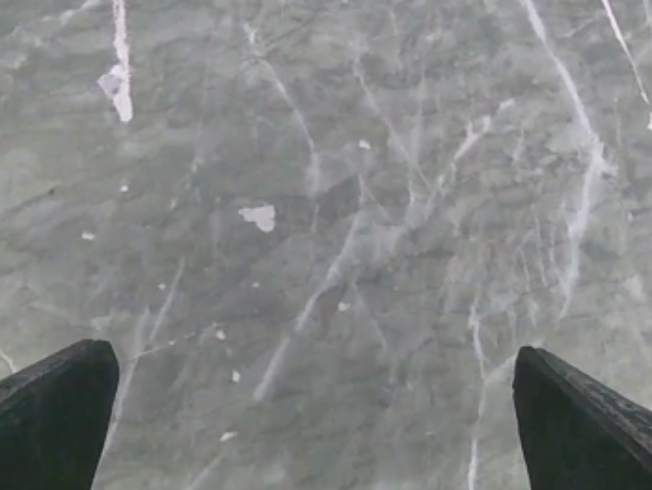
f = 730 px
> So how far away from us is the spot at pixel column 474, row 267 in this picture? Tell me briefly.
The depth is 281 millimetres.
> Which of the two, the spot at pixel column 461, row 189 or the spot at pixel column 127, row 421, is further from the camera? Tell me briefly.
The spot at pixel column 461, row 189, it's more distant.
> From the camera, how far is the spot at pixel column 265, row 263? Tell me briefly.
271 millimetres.
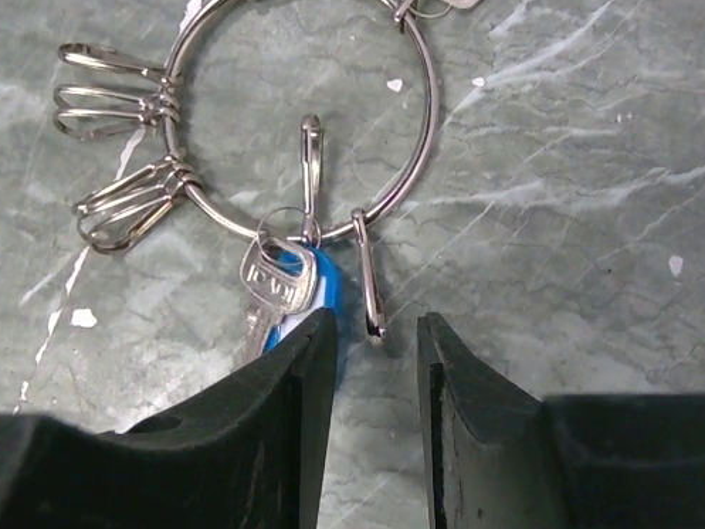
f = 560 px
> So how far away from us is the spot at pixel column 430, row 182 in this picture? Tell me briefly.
The depth is 159 millimetres.
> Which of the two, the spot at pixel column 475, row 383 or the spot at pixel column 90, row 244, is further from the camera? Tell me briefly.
The spot at pixel column 90, row 244, it's more distant.
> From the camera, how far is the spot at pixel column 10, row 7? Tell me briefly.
190 millimetres.
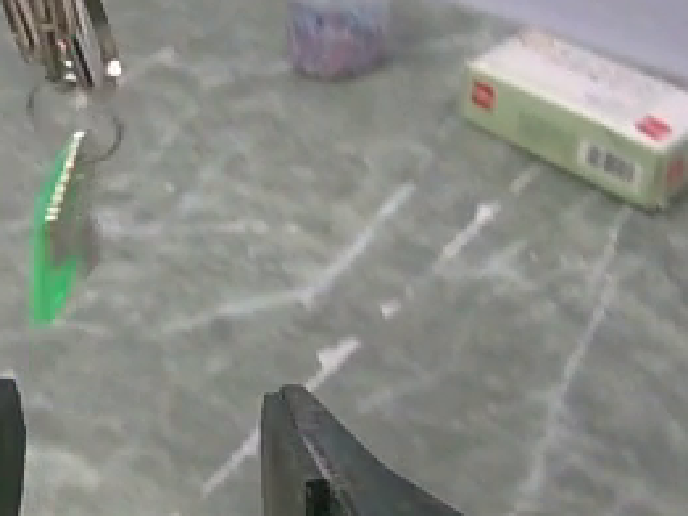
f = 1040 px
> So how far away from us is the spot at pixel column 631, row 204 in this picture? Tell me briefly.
The depth is 514 millimetres.
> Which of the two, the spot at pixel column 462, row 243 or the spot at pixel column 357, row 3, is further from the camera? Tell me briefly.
The spot at pixel column 357, row 3, it's more distant.
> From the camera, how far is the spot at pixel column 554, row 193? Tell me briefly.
523 millimetres.
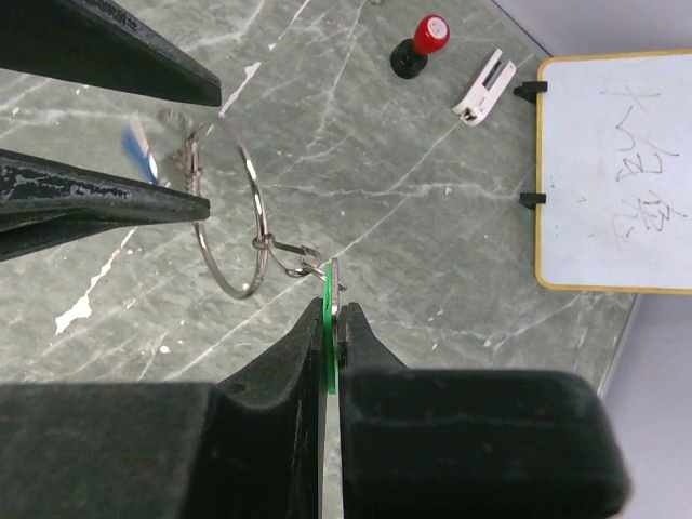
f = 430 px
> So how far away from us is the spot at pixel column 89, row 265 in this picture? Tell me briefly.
The depth is 380 millimetres.
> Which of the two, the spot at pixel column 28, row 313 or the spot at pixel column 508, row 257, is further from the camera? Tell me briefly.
The spot at pixel column 508, row 257, it's more distant.
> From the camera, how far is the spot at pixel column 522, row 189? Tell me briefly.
562 millimetres.
